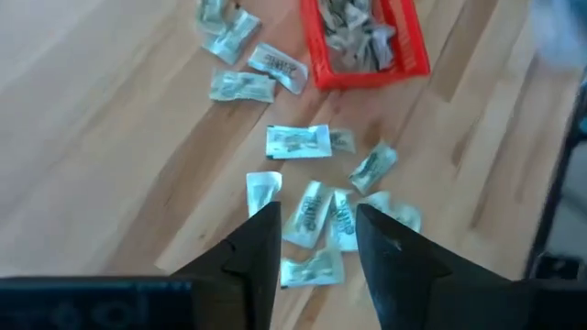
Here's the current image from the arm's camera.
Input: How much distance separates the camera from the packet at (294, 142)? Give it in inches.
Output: 11.3 in
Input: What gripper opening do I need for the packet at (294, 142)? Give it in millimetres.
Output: 30 mm
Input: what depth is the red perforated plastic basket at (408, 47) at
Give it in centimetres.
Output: 30.8 cm
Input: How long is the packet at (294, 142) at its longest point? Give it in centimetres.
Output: 6.1 cm
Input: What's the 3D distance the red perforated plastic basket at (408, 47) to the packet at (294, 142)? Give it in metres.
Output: 0.157 m
